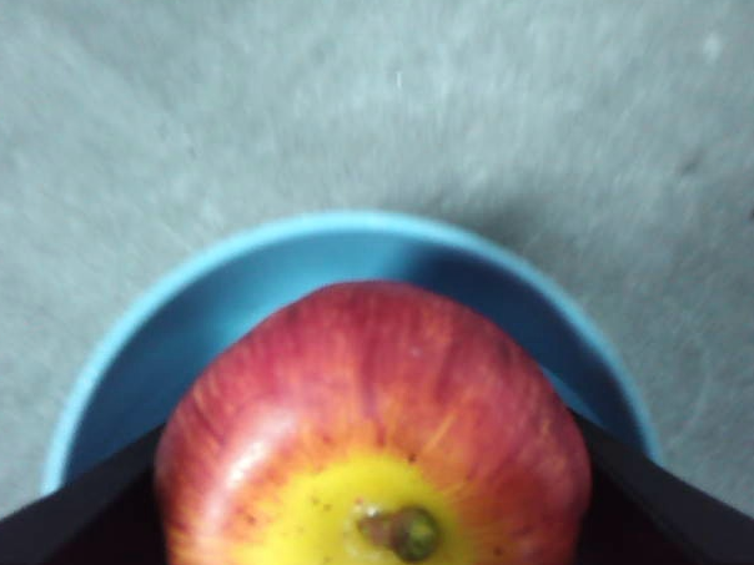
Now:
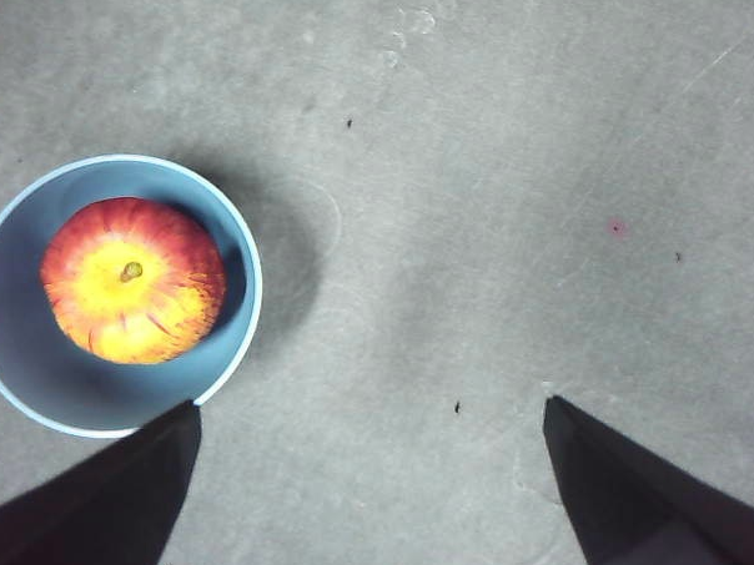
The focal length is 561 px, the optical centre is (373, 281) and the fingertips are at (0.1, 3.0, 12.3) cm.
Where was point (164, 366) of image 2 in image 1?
out of view
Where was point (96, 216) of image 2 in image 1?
[334, 340]
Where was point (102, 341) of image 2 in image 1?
out of view
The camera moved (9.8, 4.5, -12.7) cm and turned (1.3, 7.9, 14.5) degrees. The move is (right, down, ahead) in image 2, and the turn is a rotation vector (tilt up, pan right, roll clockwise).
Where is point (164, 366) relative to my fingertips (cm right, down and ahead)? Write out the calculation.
Match in image 1: out of view, so can't triangulate
Depth ≈ 27.3 cm
Right of the camera = (x − centre x) × depth ÷ focal length = (164 − 373) × 27.3 ÷ 561 = -10.2 cm
Down from the camera = (y − centre y) × depth ÷ focal length = (366 − 281) × 27.3 ÷ 561 = 4.1 cm
From the fingertips = (right, down, depth) − fingertips = (-10.2, 4.1, 27.3) − (0.1, 3.0, 12.3) = (-10.3, 1.1, 15.0) cm
Between the fingers? no
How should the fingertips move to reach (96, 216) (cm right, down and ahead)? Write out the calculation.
Match in image 1: (334, 340)
Lens distortion: small
With the camera's turn undone = (334, 340) rotated by (-1.3, -7.9, -14.5) degrees = (274, 372)
Parallax in x = 274 − 96 = 178 px
Pixels from centre = 274 − 373 = -99 px
Depth = (focal length × move right − pixels from centre × move ahead) ÷ parallax = (561 × 9.8 − (-99) × (-12.7)) ÷ 178 = (5497.8 − 1257.3) ÷ 178 = 4240.5 ÷ 178 = 23.8 cm
Right of the camera ≈ -11.6 cm
Down from the camera ≈ -2.7 cm
From the fingertips = (right, down, depth) − fingertips = (-11.6, -2.7, 23.8) − (0.1, 3.0, 12.3) = (-11.7, -5.7, 11.5) cm
Between the fingers? no
